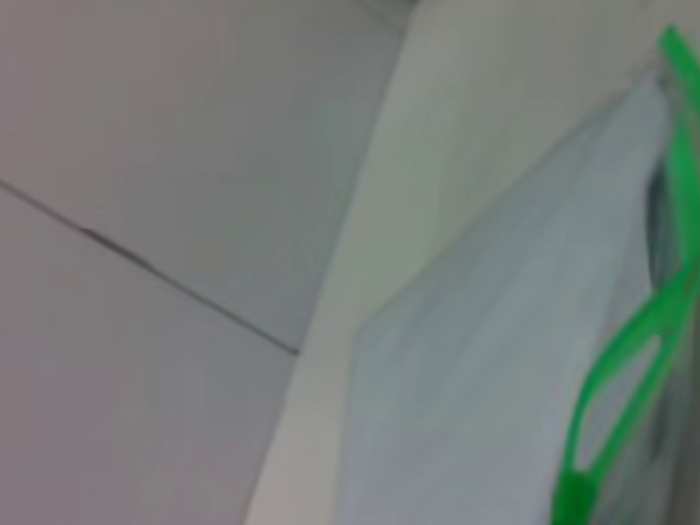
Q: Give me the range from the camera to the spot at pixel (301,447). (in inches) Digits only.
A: 19.6
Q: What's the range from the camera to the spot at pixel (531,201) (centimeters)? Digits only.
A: 39.8
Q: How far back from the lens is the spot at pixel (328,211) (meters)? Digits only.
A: 0.665
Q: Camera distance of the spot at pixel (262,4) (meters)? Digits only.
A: 0.721
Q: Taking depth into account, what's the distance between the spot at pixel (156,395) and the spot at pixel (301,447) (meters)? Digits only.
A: 0.098
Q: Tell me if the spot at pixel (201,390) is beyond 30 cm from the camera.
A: yes
